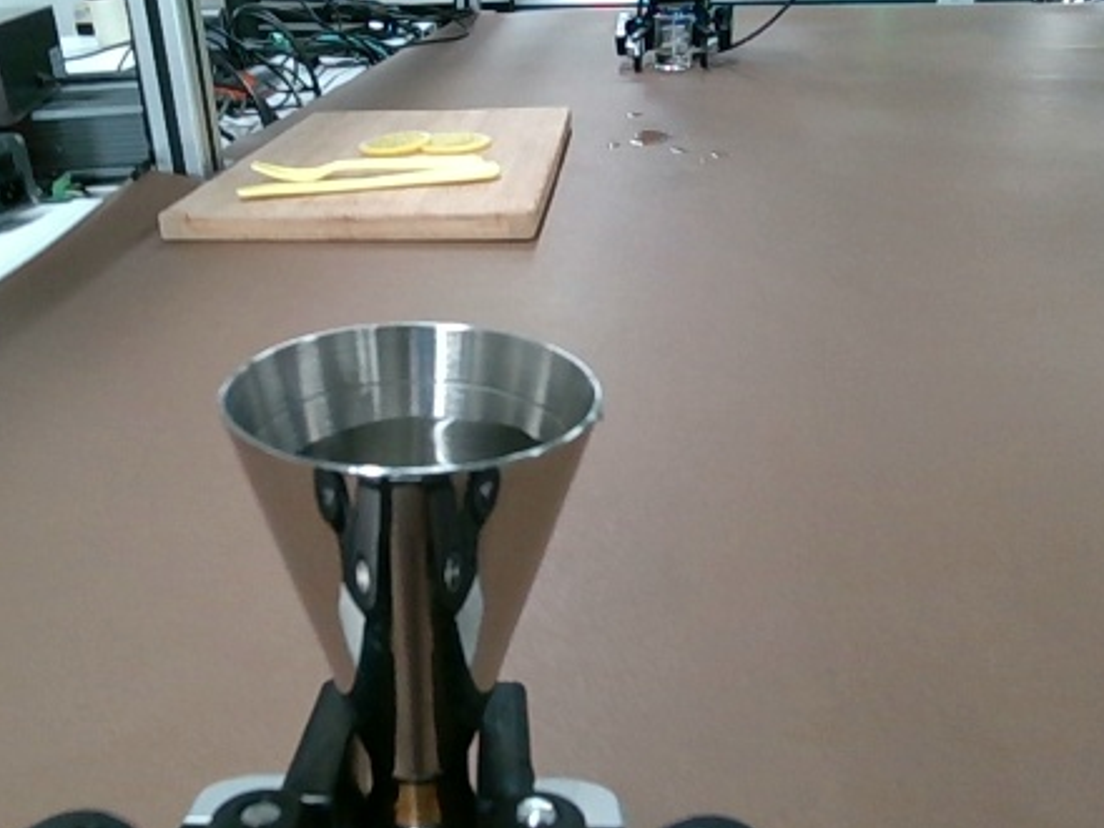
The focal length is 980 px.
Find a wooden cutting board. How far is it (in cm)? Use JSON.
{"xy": [505, 209], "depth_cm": 58.3}
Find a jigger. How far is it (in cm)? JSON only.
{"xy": [410, 450], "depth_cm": 14.4}
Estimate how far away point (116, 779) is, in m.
0.229
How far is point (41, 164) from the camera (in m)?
0.734
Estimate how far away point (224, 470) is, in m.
0.356
